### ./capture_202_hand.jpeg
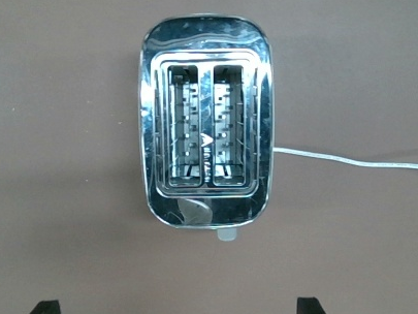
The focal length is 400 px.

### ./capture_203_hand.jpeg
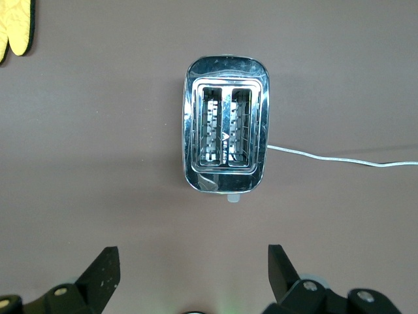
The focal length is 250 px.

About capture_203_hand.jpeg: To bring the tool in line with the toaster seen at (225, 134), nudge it right.
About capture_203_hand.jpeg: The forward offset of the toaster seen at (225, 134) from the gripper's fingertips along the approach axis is 11.9 inches.
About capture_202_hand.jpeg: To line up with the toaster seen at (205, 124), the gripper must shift right.
